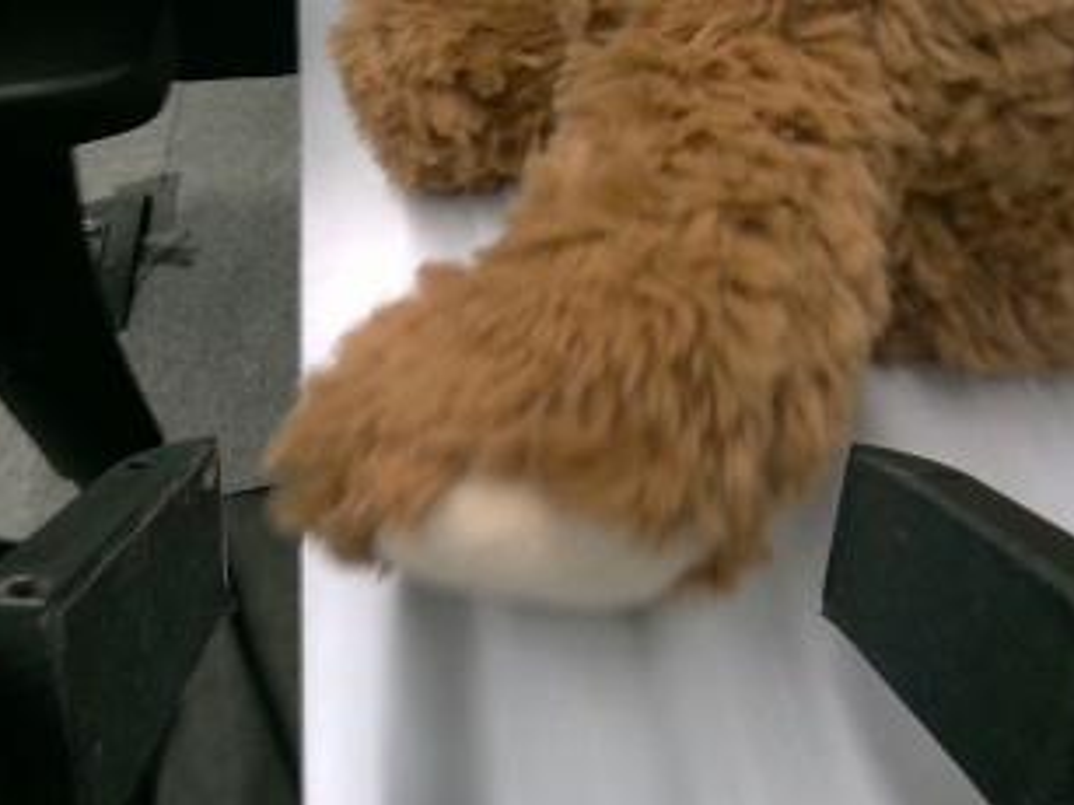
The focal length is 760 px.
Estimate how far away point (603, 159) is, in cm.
11.6
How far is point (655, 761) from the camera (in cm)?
13.0
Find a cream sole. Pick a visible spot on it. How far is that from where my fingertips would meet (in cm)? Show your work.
Where the fingertips would meet: pixel (511, 464), depth: about 11.2 cm
Cream sole: pixel (533, 540), depth: about 10.5 cm
Forward = object depth - fingertip depth = 10.5 - 11.2 = -0.7 cm
Right of the fingertips: about 0.3 cm
Down from the fingertips: about 1.0 cm
Distance = sqrt(forward^2 + right^2 + down^2) = sqrt((-0.7)^2 + 0.3^2 + 1.0^2) = 1.3 cm
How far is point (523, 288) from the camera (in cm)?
11.1
